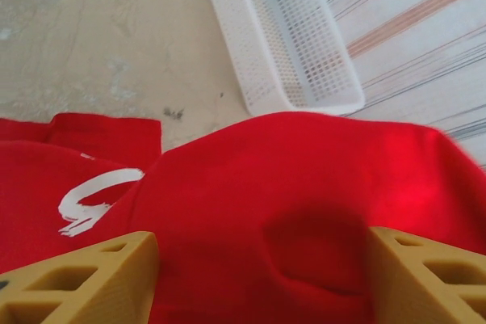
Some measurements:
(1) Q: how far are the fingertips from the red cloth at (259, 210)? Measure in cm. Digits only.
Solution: 1.1
